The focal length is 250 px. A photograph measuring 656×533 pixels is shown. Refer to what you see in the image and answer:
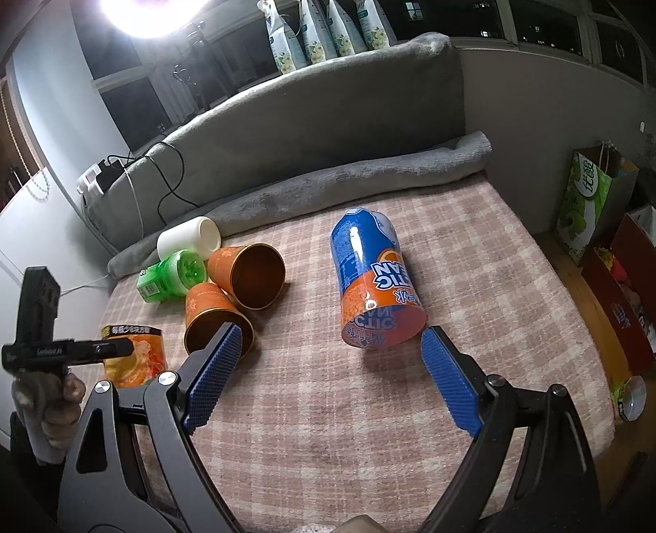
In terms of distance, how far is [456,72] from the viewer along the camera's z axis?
252mm

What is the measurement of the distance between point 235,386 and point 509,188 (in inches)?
21.48

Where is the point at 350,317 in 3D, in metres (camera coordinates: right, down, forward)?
(0.015, 0.040, 0.170)

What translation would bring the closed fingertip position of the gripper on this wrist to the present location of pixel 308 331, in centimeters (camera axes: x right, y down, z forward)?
(-2.1, 3.4, 11.3)

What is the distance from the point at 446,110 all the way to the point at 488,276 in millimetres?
253

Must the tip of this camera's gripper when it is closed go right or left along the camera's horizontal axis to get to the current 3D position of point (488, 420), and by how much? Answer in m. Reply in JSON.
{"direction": "right", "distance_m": 0.044}

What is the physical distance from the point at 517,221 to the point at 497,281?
0.094 m

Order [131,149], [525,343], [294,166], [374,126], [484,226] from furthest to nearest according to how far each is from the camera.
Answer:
[131,149] → [294,166] → [374,126] → [484,226] → [525,343]

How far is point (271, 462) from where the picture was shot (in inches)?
6.16

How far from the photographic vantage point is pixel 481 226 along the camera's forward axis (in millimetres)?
252

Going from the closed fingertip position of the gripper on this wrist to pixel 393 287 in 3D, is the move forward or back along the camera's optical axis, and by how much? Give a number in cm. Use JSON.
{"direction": "forward", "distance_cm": 4.3}

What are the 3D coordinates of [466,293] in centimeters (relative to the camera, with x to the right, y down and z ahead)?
(12.7, 3.2, 20.8)

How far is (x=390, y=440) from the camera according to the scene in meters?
0.147

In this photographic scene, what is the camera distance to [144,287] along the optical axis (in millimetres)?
316

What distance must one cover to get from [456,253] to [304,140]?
25.9 centimetres

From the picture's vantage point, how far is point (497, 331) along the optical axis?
172 millimetres

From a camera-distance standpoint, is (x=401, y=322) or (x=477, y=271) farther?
(x=477, y=271)

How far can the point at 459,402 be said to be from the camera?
6.6 centimetres

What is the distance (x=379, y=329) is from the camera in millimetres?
178

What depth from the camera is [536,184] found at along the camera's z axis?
373 mm

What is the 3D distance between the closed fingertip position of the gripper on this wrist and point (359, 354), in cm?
9.1

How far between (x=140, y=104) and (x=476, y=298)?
1.277 meters

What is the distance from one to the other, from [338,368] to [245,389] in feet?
0.315

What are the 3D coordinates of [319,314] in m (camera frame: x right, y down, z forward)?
(-0.010, 0.056, 0.251)

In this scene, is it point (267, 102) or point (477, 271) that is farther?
point (267, 102)

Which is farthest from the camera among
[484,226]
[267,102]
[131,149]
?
[131,149]
